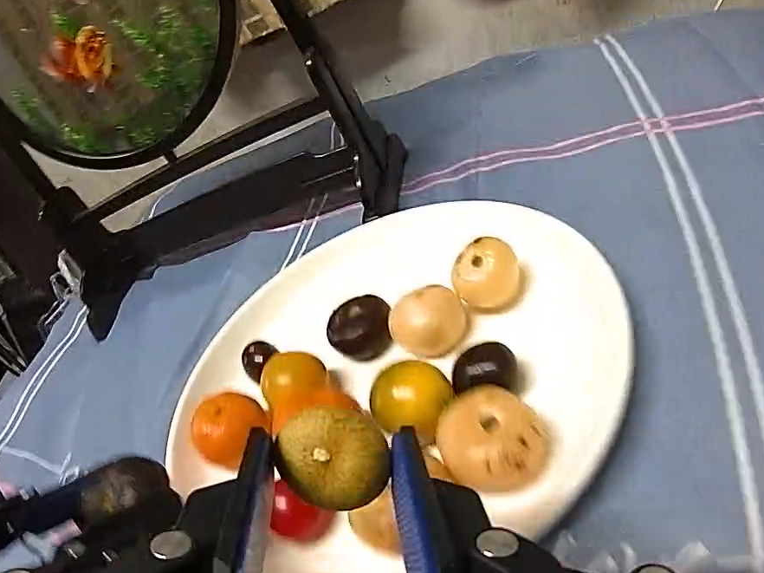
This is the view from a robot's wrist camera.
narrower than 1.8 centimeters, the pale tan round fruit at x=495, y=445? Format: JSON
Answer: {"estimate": false}
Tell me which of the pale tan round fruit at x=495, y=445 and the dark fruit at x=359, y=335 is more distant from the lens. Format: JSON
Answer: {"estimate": "dark fruit"}
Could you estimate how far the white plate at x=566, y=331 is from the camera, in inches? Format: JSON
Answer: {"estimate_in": 9.4}
